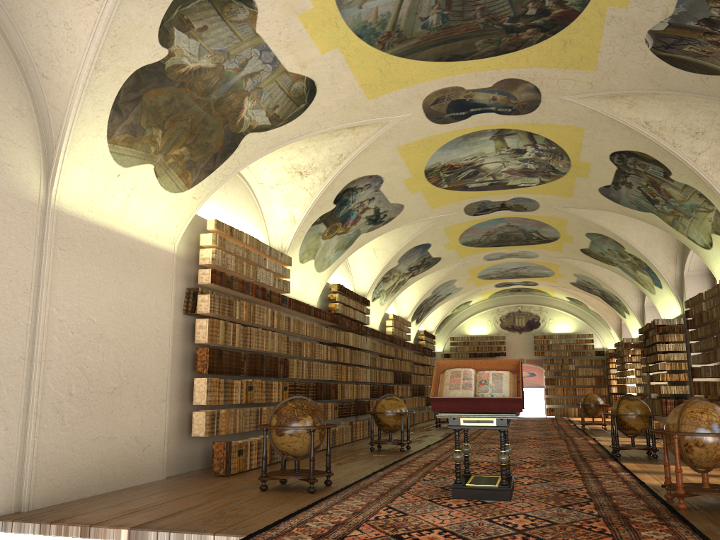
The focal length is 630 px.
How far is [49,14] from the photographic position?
8003 mm

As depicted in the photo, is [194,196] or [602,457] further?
[602,457]

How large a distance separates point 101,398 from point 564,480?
7589 millimetres

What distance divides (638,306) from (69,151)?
25.7 meters

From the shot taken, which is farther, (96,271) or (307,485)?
(307,485)

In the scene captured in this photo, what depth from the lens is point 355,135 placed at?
13.9m

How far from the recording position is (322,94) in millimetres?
11753

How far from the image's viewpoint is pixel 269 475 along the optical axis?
31.6 ft

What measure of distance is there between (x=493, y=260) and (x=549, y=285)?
294 inches

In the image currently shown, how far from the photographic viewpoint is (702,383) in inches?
590

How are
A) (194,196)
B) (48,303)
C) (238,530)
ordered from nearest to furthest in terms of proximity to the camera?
(238,530) < (48,303) < (194,196)

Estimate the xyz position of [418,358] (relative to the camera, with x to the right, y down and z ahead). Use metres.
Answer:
(3.03, 4.56, 32.29)

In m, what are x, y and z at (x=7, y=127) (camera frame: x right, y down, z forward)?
(-4.56, -1.84, 8.15)

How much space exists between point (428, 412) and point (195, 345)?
21.4 metres

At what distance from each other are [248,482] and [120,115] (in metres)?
6.20

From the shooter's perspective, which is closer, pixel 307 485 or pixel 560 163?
pixel 307 485

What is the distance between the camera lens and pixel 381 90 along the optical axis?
40.3 ft

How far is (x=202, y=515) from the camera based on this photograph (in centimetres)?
769

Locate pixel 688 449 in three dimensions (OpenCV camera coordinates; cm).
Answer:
(431, 236, 819)

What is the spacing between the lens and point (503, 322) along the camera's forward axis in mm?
39194

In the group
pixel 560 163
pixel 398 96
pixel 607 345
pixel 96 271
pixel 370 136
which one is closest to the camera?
pixel 96 271

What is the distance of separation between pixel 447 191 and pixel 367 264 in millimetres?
5346

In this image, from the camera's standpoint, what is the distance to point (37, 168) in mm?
8602
